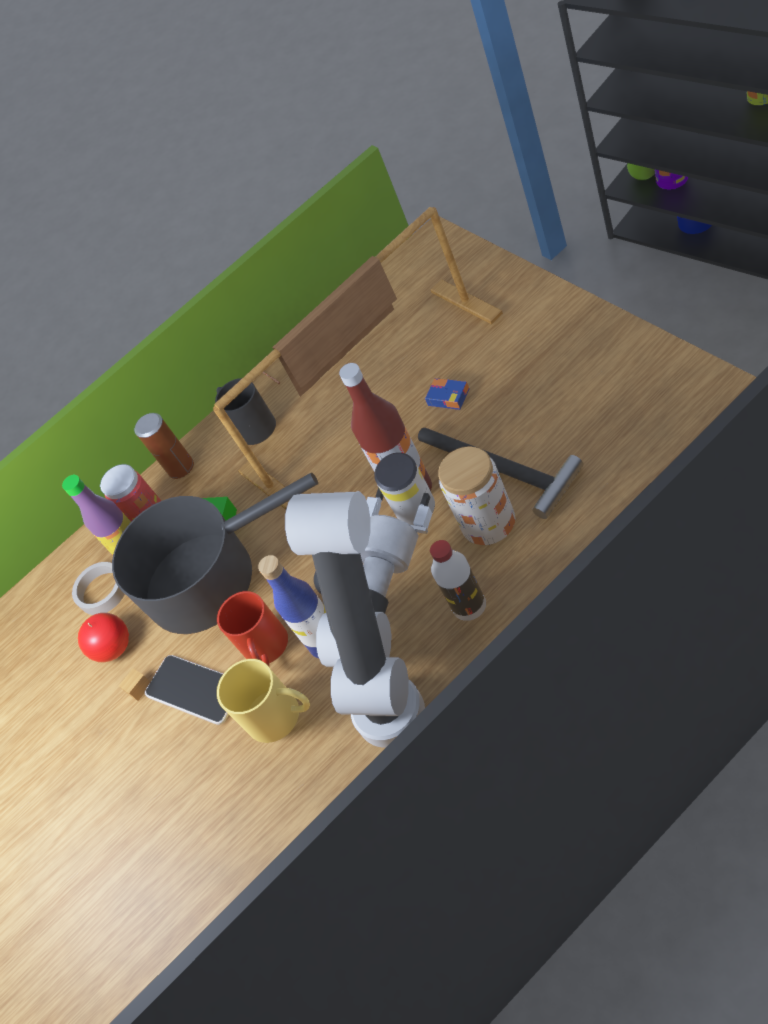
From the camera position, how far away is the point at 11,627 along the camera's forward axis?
1.998 metres

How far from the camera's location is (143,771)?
1744mm

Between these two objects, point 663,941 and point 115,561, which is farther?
point 663,941

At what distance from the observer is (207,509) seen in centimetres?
188.9

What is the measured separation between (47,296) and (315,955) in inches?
114.58

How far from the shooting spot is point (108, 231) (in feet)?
13.146

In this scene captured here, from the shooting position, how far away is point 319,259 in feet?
7.614

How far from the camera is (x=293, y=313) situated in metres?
2.349

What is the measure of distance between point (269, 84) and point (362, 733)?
3.233 metres

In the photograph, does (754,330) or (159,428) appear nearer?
(159,428)

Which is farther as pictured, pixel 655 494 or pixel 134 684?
pixel 134 684

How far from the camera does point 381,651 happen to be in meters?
1.549

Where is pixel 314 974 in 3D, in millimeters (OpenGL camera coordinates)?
(-96, -638, -1572)

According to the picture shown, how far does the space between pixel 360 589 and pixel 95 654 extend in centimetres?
56.8

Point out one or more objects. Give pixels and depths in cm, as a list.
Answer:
- mug [251, 691]: 173.1 cm
- phone [188, 689]: 179.3 cm

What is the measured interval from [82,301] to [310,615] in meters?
2.493

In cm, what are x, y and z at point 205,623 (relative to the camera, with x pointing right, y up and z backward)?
(-28.9, -18.0, -184.5)

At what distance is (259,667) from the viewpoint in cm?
168.4
